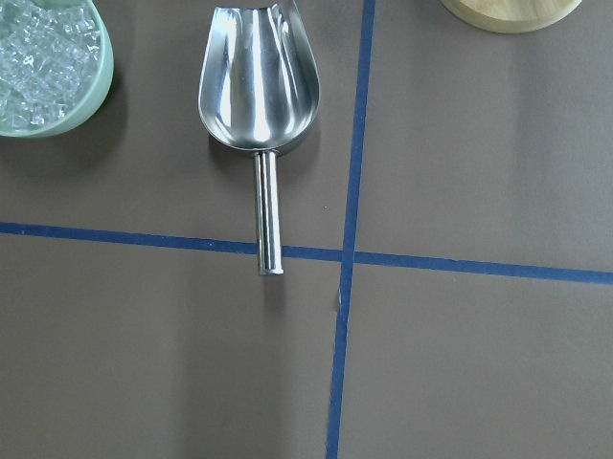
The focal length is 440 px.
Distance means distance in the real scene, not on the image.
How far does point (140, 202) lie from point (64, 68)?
0.12m

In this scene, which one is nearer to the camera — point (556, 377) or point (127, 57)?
point (556, 377)

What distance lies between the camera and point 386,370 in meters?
0.37

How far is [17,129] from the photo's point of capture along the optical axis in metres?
0.35

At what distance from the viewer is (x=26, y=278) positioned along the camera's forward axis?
39.0cm

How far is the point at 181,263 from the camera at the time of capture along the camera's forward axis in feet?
1.26

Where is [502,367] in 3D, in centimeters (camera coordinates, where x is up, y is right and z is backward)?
(-11.6, 16.2, -36.8)

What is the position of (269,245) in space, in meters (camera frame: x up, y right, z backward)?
(-0.013, -0.028, -0.328)

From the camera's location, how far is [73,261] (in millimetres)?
389

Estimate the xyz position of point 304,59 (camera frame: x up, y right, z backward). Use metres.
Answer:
(0.138, -0.003, -0.361)

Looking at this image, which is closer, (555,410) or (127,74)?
(555,410)

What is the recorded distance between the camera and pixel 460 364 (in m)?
0.37

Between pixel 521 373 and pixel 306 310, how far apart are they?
18.5 centimetres

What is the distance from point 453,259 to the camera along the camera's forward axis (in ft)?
1.23

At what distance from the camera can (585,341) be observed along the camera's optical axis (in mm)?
366

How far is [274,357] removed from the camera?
1.235 ft

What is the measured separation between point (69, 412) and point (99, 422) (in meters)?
0.03

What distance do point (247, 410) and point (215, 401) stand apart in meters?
0.03

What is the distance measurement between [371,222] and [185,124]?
185 mm

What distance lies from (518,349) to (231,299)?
24.5 centimetres
